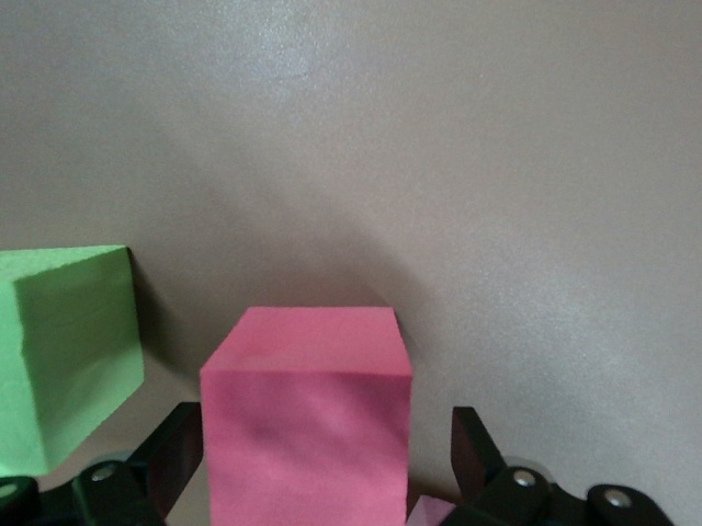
(1) Comparing the gripper with the green block @ (71, 362), is the gripper the one farther to the right? Answer yes or no.
Solution: yes
(2) What 3D move in camera directions (left/right, up/down, forward/back) takes the red-pink block @ (308, 386) to the position of the green block @ (71, 362)?
Solution: left by 0.079 m, up by 0.002 m, forward by 0.018 m
